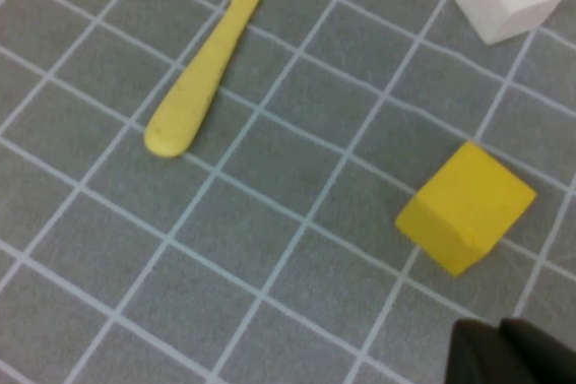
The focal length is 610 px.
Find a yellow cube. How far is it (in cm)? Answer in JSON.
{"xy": [464, 207], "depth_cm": 23.7}
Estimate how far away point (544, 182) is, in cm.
28.1
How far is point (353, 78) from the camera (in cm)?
29.7
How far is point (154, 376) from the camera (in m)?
0.24
